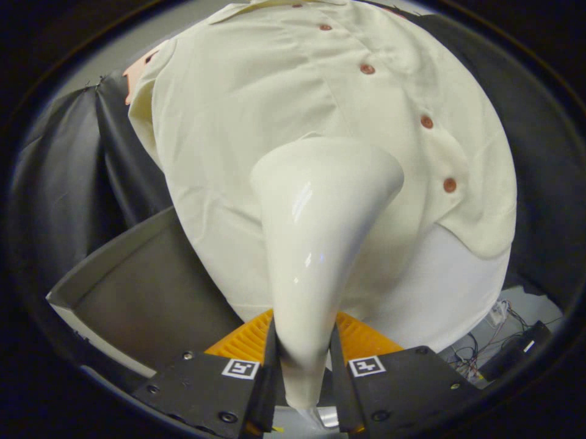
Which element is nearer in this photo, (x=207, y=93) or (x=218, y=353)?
(x=218, y=353)

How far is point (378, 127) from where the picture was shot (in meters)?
0.146

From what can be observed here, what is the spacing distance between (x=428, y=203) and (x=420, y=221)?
0.024 meters

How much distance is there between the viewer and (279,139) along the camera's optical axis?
0.516 ft

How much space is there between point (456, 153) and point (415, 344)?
0.295 meters

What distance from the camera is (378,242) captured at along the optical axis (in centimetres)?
18.3

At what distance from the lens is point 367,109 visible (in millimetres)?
141

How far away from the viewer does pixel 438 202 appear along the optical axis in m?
0.167

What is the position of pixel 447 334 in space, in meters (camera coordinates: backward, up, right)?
(-0.186, -0.203, 0.234)

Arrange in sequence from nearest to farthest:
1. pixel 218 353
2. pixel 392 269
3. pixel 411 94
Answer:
pixel 218 353 < pixel 411 94 < pixel 392 269

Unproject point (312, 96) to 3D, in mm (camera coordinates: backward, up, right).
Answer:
(-140, 121, 14)

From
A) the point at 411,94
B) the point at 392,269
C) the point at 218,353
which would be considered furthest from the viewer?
the point at 392,269

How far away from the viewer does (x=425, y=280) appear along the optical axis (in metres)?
0.188

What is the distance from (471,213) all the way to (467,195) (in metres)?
0.028

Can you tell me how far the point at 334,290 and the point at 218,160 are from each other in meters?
0.154

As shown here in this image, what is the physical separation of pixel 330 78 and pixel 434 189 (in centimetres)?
15.9

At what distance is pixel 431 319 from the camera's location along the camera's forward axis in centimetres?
18.9

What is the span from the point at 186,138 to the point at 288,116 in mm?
103

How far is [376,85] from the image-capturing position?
12.9cm

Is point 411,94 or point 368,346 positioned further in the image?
point 411,94

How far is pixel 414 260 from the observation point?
0.613ft

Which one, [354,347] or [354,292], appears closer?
[354,347]

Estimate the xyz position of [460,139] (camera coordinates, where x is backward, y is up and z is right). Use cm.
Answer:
(-13.7, 10.0, 17.2)
